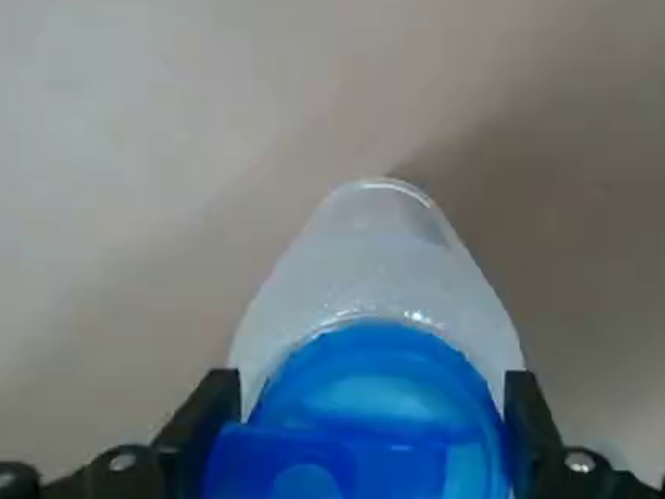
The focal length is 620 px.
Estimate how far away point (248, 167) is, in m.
0.43
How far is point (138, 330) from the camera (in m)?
0.44
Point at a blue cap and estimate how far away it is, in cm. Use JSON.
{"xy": [366, 455], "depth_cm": 12.0}
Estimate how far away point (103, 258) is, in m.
0.43
